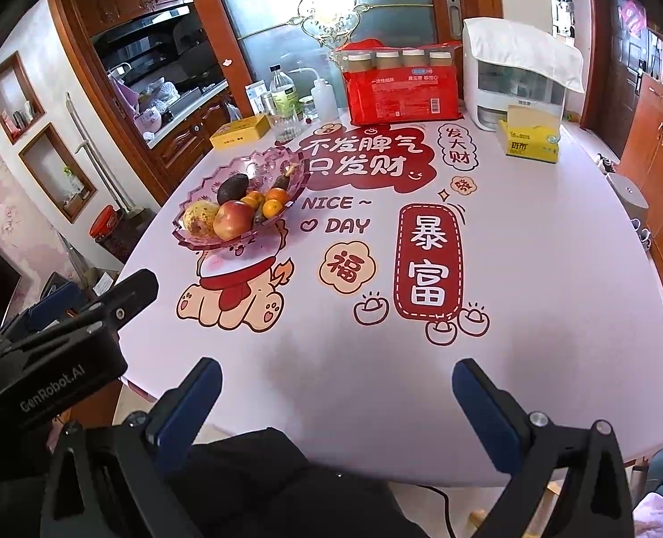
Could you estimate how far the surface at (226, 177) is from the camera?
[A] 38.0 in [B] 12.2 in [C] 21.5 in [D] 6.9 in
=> [C] 21.5 in
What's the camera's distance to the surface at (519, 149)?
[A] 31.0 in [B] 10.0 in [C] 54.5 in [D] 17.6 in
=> [D] 17.6 in
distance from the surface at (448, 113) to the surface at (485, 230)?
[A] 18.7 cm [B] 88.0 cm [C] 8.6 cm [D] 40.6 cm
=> [D] 40.6 cm
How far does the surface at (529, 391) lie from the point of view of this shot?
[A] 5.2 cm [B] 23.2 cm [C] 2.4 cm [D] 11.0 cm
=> [B] 23.2 cm
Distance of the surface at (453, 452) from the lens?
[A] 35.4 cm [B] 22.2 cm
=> [B] 22.2 cm
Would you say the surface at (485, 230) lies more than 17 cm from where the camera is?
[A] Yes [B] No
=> [A] Yes
